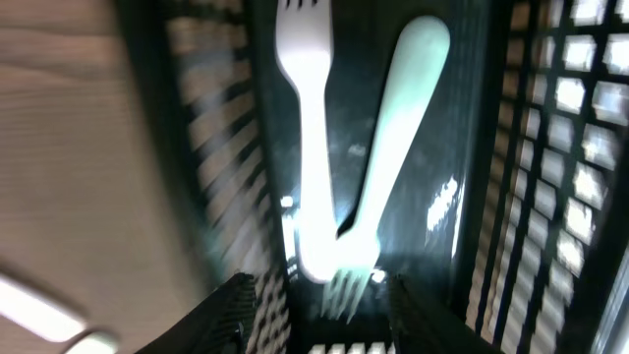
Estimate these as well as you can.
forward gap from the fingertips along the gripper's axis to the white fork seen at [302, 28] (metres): 0.08
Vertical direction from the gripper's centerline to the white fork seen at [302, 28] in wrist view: up
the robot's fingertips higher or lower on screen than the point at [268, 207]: lower
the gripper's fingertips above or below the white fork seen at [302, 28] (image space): below
